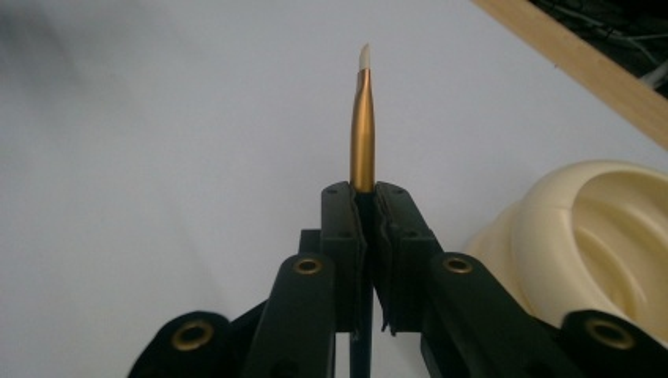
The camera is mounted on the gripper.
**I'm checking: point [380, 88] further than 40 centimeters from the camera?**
No

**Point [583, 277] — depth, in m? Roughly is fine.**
Maybe 0.13 meters.

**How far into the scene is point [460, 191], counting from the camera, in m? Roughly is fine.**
The camera is 0.26 meters from point [460, 191].

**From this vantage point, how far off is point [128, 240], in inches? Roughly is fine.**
Point [128, 240] sits about 9 inches away.

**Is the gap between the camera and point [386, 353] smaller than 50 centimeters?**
Yes

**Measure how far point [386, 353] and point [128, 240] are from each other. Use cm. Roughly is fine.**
My estimate is 18 centimeters.

